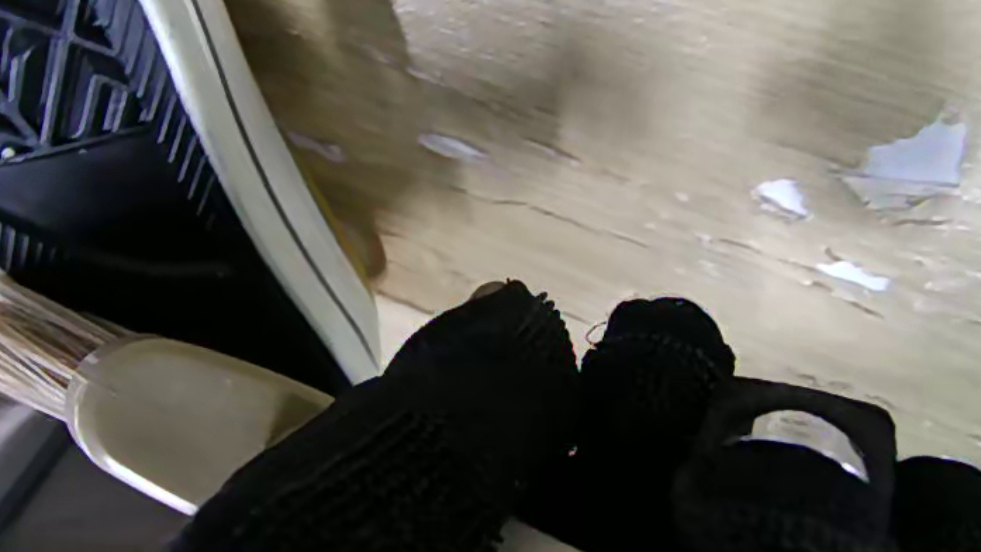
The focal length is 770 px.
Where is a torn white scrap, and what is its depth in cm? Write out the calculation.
Pixel: (909, 171)
Opposite edges: (858, 195), (965, 144)
Size in pixels = √((965 − 858)² + (195 − 144)²) = 119 px
True size ≈ 1.8 cm
Distance from the camera = focal length × true size / size in pixels = 770 × 1.8 / 119 = 11.6 cm
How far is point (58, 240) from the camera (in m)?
0.15
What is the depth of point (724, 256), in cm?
16.2
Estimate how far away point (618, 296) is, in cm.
19.4
